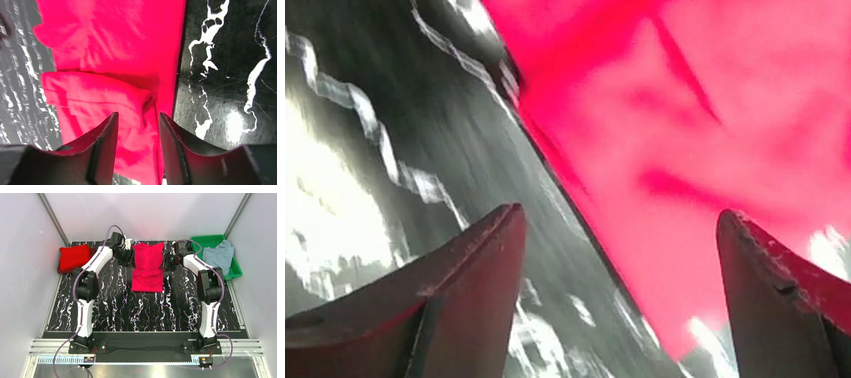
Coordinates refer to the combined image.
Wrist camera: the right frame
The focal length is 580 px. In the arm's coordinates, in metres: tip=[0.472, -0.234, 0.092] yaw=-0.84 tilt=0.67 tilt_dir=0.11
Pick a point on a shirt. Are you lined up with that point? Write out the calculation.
Shirt: at (742, 9)
Spot straight below the gripper: (536, 137)
Error right in the image ≈ 0.077 m
Error up in the image ≈ 0.045 m
Image right, in the arm's axes = (cos(yaw), sin(yaw)) = (cos(-0.84), sin(-0.84)) = (0.667, -0.745)
Image up, in the arm's axes = (-sin(yaw), cos(yaw)) = (0.745, 0.667)
Move = error right × image right + error up × image up = 0.077 × (0.667, -0.745) + 0.045 × (0.745, 0.667) = (0.085, -0.027) m
Goal = tip + move = (0.472, -0.234) + (0.085, -0.027) = (0.557, -0.261) m
Distance to move = √(0.085² + (-0.027)²) = 0.089 m
Lined up (within 0.02 m)? 0.089 ≥ 0.02, so no
